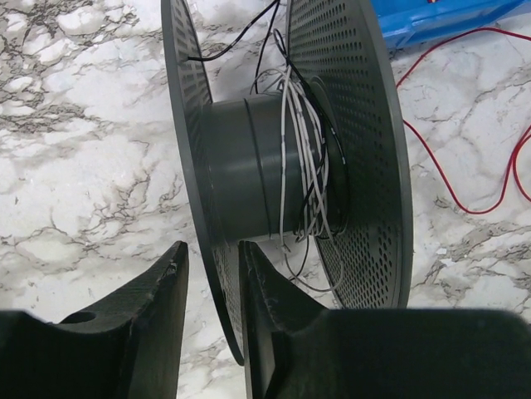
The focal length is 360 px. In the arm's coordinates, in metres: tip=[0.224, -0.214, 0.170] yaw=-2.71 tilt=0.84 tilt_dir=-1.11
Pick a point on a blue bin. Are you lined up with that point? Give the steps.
Blue bin: pixel (416, 21)
Going straight down, the gripper lands at: (215, 249)
Gap right in the image: about 0.127 m
Gap up in the image: about 0.137 m
Image right, in the arm's axes = (cos(yaw), sin(yaw)) = (cos(-2.71), sin(-2.71)) = (-0.908, -0.418)
Image up, in the arm's axes = (-sin(yaw), cos(yaw)) = (0.418, -0.908)
Move = gap right * image right + gap up * image up = 0.127 * (-0.908, -0.418) + 0.137 * (0.418, -0.908) = (-0.058, -0.177) m
New position = tip + move = (0.224, -0.214) + (-0.058, -0.177) = (0.166, -0.391) m
Length of the move = sqrt((-0.058)^2 + (-0.177)^2) = 0.186 m
Lined up (within 0.02 m)? 0.186 >= 0.02, so no
